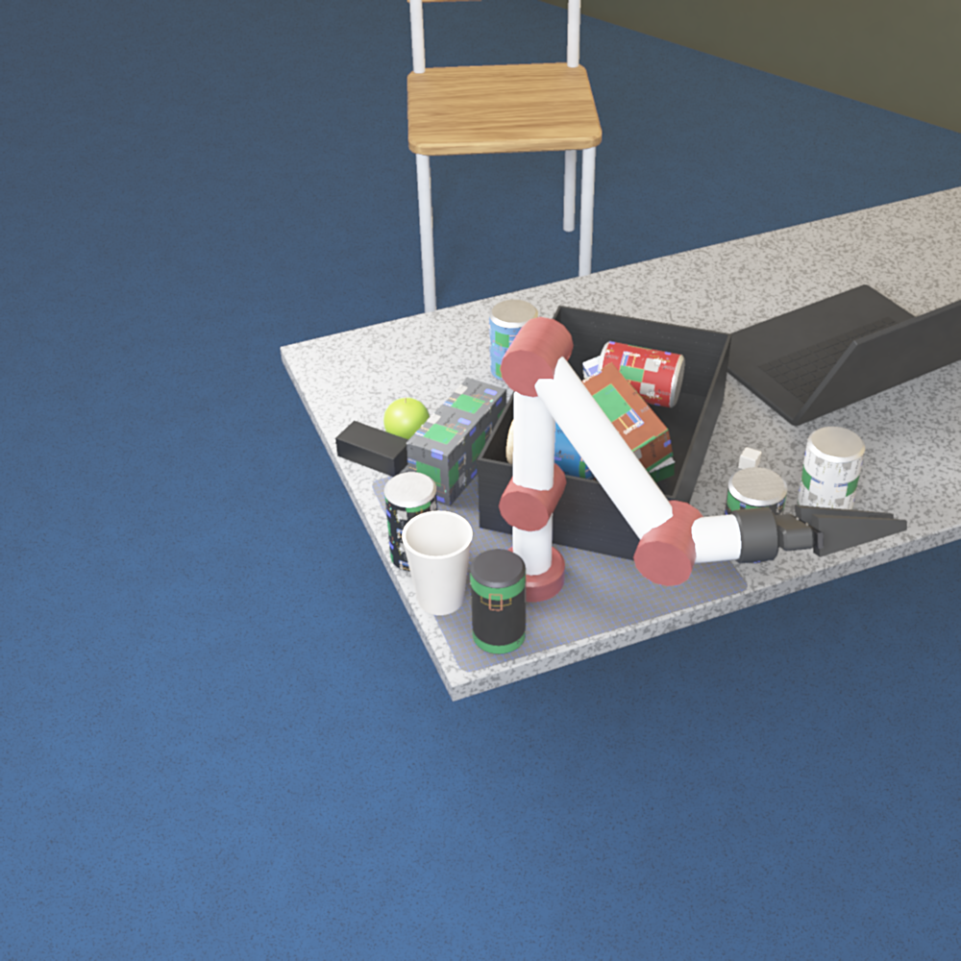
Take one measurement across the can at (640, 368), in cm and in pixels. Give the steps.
Actual size ≈ 6.1 cm
Edge pixels: (636, 391), (645, 348)
Size in pixels = √((645 - 636)² + (391 - 348)²) = 44 px
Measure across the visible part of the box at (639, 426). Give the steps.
Actual size ≈ 14.8 cm
Edge pixels: (599, 370), (664, 460)
Size in pixels = √((664 - 599)² + (460 - 370)²) = 111 px
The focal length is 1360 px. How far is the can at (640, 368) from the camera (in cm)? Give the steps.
Distance from the camera = focal length · actual size / size in pixels = 1360 · 6.1 / 44 = 188.5 cm
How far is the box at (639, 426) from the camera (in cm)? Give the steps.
Distance from the camera = focal length · actual size / size in pixels = 1360 · 14.8 / 111 = 181.3 cm
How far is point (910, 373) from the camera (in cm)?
203.7
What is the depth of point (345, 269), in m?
3.518
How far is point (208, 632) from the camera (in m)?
2.544
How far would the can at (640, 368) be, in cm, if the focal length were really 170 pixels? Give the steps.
Distance from the camera = focal length · actual size / size in pixels = 170 · 6.1 / 44 = 23.6 cm
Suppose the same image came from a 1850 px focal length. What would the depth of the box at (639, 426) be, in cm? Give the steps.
Distance from the camera = focal length · actual size / size in pixels = 1850 · 14.8 / 111 = 246.7 cm
